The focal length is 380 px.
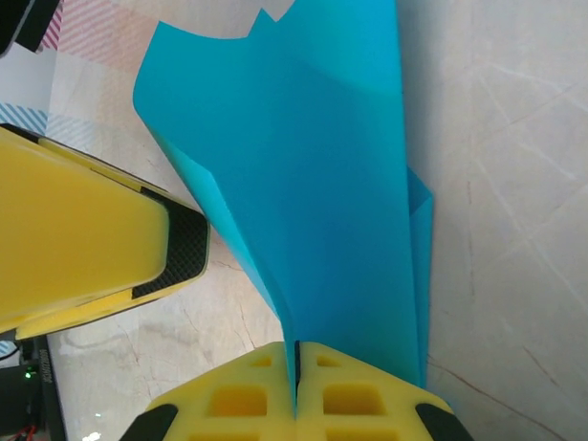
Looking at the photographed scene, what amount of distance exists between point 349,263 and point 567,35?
0.060m

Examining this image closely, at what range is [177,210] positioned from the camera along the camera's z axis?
93 mm

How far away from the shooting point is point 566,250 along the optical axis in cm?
6.2

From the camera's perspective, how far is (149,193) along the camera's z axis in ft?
0.321

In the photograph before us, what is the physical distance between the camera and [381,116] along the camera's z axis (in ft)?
0.286

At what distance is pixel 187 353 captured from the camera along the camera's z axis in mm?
157

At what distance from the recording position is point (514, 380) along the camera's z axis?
66 millimetres

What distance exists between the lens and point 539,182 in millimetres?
65

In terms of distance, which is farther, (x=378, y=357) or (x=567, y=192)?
(x=378, y=357)

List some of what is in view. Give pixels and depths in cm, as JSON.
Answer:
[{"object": "paper", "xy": [314, 172], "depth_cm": 10.1}]

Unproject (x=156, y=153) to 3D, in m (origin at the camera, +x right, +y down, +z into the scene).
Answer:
(-0.072, -0.035, 0.196)

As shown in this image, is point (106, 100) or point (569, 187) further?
point (106, 100)

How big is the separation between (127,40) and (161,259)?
0.229 meters

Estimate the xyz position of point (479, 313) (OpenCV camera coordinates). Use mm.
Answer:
(35, 18, 71)

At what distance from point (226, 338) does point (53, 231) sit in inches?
3.33

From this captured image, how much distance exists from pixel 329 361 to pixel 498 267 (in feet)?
0.125

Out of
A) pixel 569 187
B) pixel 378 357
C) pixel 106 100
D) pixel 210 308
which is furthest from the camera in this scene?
pixel 106 100

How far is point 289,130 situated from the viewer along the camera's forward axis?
110 mm
